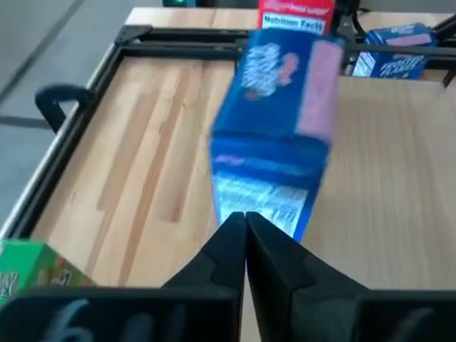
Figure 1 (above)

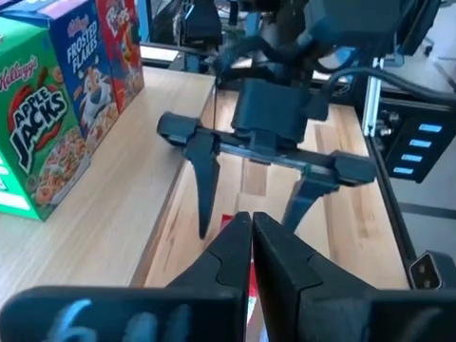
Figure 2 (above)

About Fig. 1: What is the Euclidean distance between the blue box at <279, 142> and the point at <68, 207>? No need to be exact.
38 centimetres
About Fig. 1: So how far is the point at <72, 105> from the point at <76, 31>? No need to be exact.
223 centimetres
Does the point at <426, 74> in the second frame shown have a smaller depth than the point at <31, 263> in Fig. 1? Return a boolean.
false
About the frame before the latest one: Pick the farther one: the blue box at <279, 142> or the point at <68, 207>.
the point at <68, 207>
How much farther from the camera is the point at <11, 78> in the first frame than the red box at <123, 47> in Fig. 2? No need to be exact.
166 centimetres
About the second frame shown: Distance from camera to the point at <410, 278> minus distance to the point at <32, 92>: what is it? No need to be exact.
18 centimetres
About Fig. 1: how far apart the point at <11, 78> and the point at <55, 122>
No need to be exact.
193 centimetres
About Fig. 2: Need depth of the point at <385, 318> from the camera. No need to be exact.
4 centimetres
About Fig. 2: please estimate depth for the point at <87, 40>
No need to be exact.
25 centimetres
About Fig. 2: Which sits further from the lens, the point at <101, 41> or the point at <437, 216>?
the point at <437, 216>
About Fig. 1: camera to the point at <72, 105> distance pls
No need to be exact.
50 centimetres
